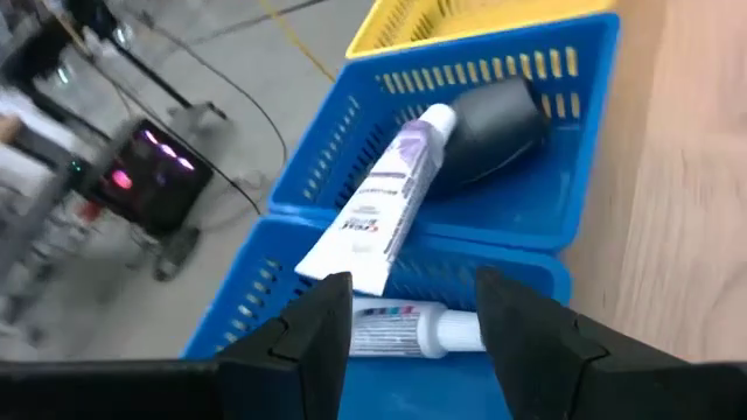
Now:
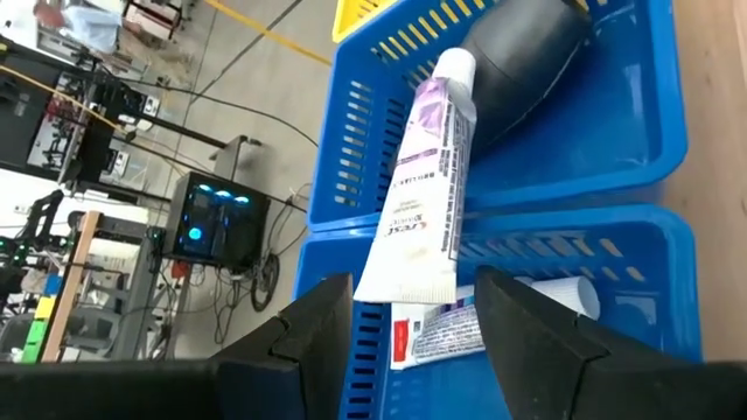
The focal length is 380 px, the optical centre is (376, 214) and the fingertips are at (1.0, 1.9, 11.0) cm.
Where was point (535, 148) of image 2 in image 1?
[479, 204]
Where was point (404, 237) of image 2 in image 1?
[355, 234]
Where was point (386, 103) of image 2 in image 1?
[371, 126]
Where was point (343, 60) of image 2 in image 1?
[349, 76]
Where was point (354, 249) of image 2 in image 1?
[302, 236]
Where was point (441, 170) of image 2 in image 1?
[403, 192]
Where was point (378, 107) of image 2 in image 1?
[363, 127]
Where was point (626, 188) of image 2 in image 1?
[534, 248]
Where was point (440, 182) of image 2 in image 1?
[399, 201]
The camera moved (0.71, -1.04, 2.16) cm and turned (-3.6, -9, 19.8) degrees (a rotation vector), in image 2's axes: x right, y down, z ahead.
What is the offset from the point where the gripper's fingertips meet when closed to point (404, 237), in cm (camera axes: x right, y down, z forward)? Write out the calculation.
Match in image 1: (355, 234)
Lens distortion: small
With the camera's turn undone = (355, 234) rotated by (3.6, 9, -19.8) degrees = (418, 206)
Parallax in y = 206 - 237 = -31 px
Pixels from centre = 206 - 214 = -8 px
Depth = (focal length × move down - pixels from centre × move ahead) / parallax = (380 × (-1.04) - (-8) × 2.16) / (-31) = (-395.2 - (-17.28)) / (-31) = -377.92 / (-31) = 12.2 cm
Right of the camera = (x - centre x) × depth / focal length = (404 - 376) × 12.2 / 380 = 0.9 cm
Down from the camera = (y - centre y) × depth / focal length = (237 - 214) × 12.2 / 380 = 0.7 cm
From the fingertips = (right, down, depth) - fingertips = (0.9, 0.7, 12.2) - (1.0, 1.9, 11.0) = (-0.1, -1.2, 1.2) cm
Between the fingers? no
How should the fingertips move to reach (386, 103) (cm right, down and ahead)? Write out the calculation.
Match in image 1: (371, 126)
Lens distortion: small
With the camera's turn undone = (371, 126) rotated by (3.6, 9, -19.8) degrees = (396, 97)
Parallax in x = 396 - 386 = 10 px
Pixels from centre = 396 - 376 = 20 px
Depth = (focal length × move right - pixels from centre × move ahead) / parallax = (380 × 0.71 - 20 × 2.16) / 10 = (269.8 - 43.2) / 10 = 226.6 / 10 = 22.7 cm
Right of the camera = (x - centre x) × depth / focal length = (386 - 376) × 22.7 / 380 = 0.6 cm
Down from the camera = (y - centre y) × depth / focal length = (103 - 214) × 22.7 / 380 = -6.6 cm
From the fingertips = (right, down, depth) - fingertips = (0.6, -6.6, 22.7) - (1.0, 1.9, 11.0) = (-0.4, -8.5, 11.7) cm
Between the fingers? no
